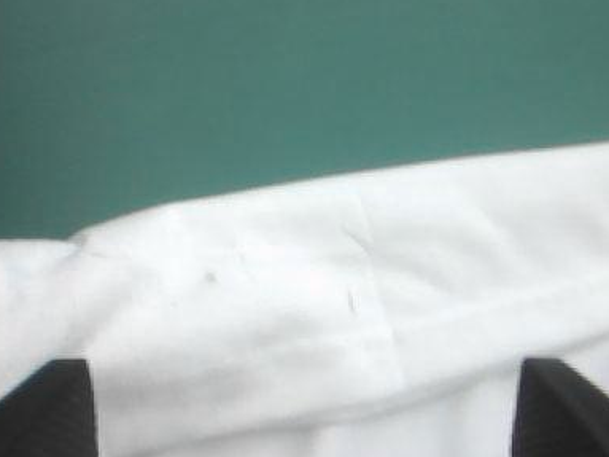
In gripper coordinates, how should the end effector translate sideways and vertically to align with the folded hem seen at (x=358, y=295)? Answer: Right by 0.7 inches and down by 2.0 inches.
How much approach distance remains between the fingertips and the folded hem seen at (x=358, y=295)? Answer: 5.3 inches.
